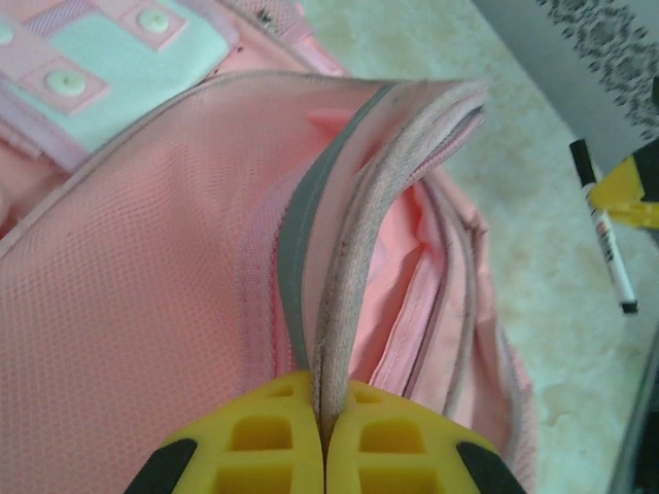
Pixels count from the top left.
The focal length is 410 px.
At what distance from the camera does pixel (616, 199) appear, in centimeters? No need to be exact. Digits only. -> 28
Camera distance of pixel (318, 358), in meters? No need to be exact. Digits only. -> 0.08
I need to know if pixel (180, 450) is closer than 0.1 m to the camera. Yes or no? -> yes
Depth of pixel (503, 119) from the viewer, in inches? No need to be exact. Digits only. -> 18
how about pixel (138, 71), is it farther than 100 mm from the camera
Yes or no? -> yes
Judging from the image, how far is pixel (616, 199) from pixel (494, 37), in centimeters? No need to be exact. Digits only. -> 36
